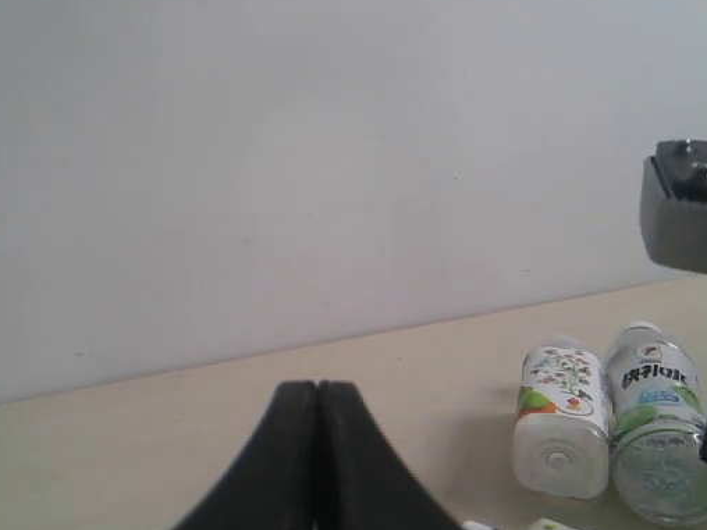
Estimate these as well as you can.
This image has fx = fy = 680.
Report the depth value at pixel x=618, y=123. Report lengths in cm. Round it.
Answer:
Around 79 cm.
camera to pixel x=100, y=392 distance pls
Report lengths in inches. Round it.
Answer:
Approximately 26 in.
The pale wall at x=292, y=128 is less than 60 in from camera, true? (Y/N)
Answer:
Y
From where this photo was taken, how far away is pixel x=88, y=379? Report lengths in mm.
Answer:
Roughly 686 mm from the viewpoint.
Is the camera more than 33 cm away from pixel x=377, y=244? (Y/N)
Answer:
Y
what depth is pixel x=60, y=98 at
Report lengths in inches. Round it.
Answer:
About 23 in.
